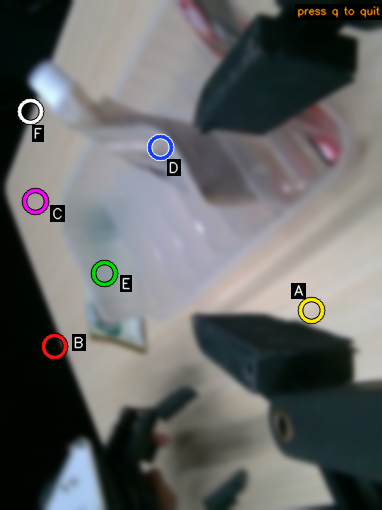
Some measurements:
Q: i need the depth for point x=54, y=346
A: Roughly 42.4 inches.
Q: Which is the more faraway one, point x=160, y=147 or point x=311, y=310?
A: Point x=311, y=310.
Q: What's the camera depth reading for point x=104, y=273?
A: Roughly 12.6 inches.
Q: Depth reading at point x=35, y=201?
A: Roughly 22.2 inches.
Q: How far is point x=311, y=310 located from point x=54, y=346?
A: Roughly 39.1 inches.
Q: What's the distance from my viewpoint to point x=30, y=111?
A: Roughly 54.0 inches.
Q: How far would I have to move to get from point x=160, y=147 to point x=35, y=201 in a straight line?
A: Roughly 18.6 inches.
